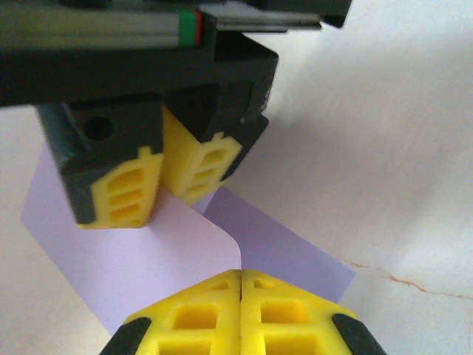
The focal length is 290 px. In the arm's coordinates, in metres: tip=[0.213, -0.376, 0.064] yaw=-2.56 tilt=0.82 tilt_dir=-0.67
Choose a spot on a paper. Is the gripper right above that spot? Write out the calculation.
Paper: pixel (273, 251)
Spot straight below the gripper: (275, 280)
Offset right in the picture ≈ 0.000 m
Offset up in the picture ≈ 0.013 m
Picture right, in the arm's axes = (cos(yaw), sin(yaw)) = (cos(-2.56), sin(-2.56)) = (-0.836, -0.549)
Picture up, in the arm's axes = (-sin(yaw), cos(yaw)) = (0.549, -0.836)
Move = offset right * picture right + offset up * picture up = 0.000 * (-0.836, -0.549) + 0.013 * (0.549, -0.836) = (0.007, -0.011) m
Goal = tip + move = (0.213, -0.376) + (0.007, -0.011) = (0.220, -0.387) m
Length of the move = sqrt(0.007^2 + (-0.011)^2) = 0.013 m
Lined up (within 0.02 m)? 0.013 < 0.02, so yes
